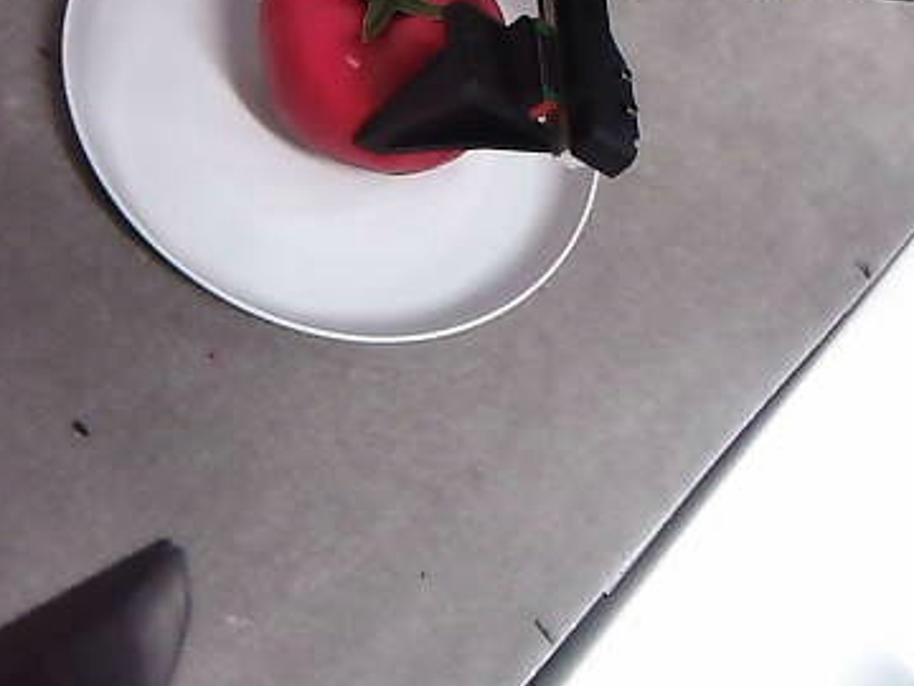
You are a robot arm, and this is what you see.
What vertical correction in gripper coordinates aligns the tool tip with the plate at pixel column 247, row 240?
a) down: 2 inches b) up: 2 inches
a)
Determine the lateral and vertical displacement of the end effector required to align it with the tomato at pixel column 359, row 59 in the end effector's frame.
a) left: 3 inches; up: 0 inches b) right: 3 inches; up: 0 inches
a)
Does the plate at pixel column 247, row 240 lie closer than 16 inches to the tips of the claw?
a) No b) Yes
b)
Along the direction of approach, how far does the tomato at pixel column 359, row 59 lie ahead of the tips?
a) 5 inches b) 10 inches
b)
